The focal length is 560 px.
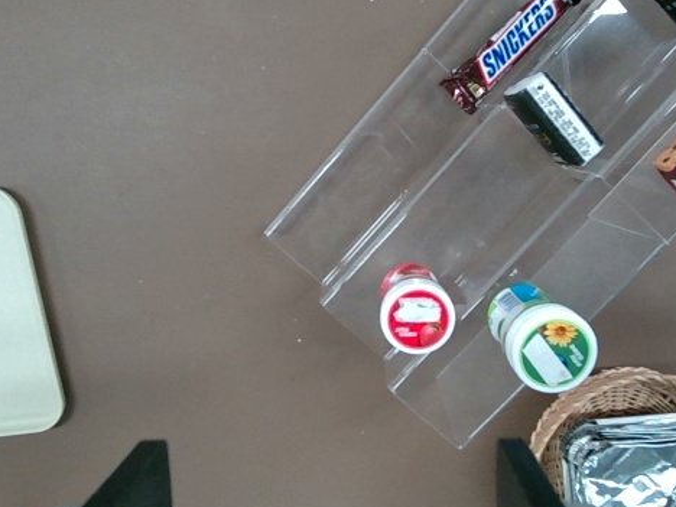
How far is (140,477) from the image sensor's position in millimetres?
123

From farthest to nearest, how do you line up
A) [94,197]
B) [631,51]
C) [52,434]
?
[52,434], [94,197], [631,51]

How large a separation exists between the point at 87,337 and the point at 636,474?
58.1cm

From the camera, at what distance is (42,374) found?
612 mm

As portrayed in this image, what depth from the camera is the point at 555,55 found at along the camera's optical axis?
0.496m

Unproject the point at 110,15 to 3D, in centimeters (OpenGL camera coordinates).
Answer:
(-21.8, 22.9, -54.3)

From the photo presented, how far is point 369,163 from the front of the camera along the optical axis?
554mm

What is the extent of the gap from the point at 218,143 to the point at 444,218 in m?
0.239

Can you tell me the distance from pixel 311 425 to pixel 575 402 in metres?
0.275

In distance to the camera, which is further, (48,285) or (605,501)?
(48,285)

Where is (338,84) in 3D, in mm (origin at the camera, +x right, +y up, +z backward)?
(1, 165, -542)

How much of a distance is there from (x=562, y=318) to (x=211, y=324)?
375 millimetres

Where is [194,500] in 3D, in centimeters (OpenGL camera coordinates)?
(-16.0, -27.7, -63.1)

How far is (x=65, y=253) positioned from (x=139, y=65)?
206mm

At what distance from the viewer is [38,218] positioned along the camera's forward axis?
0.583 metres

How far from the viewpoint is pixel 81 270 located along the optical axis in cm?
59.1

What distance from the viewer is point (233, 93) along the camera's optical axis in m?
0.549

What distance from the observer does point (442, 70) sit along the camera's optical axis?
533mm

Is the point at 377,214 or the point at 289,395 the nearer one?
the point at 377,214

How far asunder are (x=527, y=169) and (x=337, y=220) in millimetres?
195

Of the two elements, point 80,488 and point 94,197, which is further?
point 80,488

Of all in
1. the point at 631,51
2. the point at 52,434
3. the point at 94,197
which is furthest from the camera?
the point at 52,434

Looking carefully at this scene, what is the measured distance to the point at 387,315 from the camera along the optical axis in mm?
406
